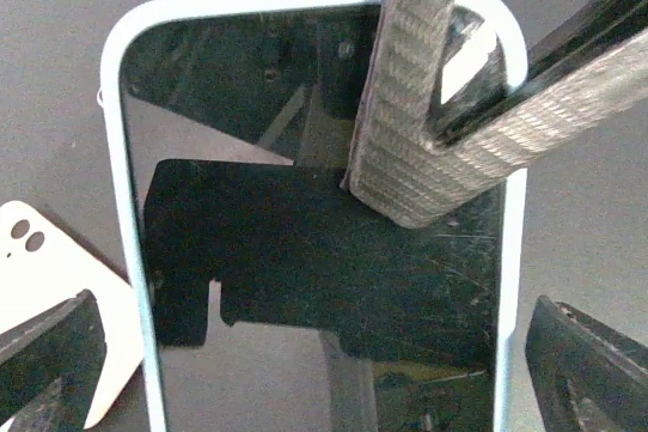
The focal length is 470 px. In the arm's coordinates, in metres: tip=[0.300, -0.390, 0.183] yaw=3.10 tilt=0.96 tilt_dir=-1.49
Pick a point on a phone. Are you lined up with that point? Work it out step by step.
Phone: at (233, 87)
Going straight down, the gripper lands at: (373, 382)
Error right in the image ≈ -0.013 m
Error up in the image ≈ 0.044 m
Image right, in the arm's axes = (cos(yaw), sin(yaw)) = (cos(3.10), sin(3.10)) = (-0.999, 0.042)
Image up, in the arm's axes = (-sin(yaw), cos(yaw)) = (-0.042, -0.999)
Move = error right · image right + error up · image up = -0.013 · (-0.999, 0.042) + 0.044 · (-0.042, -0.999) = (0.011, -0.045) m
Target = tip + move = (0.300, -0.390) + (0.011, -0.045) = (0.311, -0.435) m
Length of the move = √(0.011² + (-0.045)²) = 0.046 m
Lined up (within 0.02 m)? 0.046 ≥ 0.02, so no
